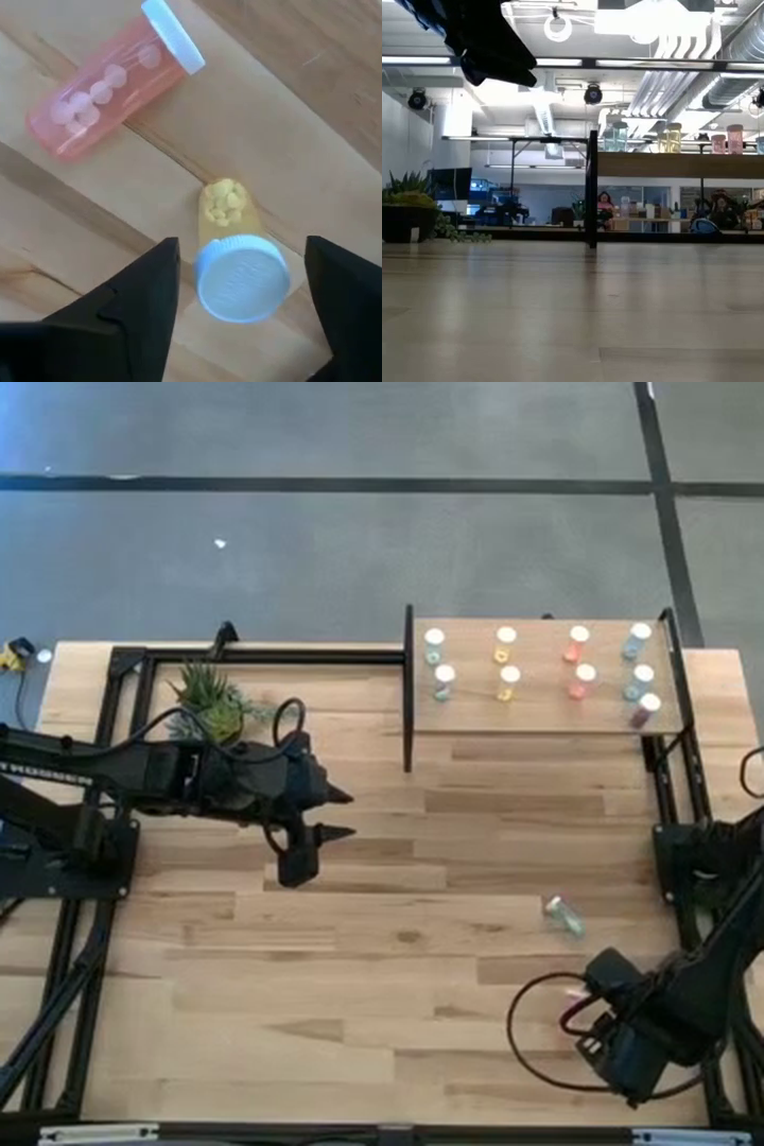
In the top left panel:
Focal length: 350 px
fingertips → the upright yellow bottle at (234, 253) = 1.4 cm
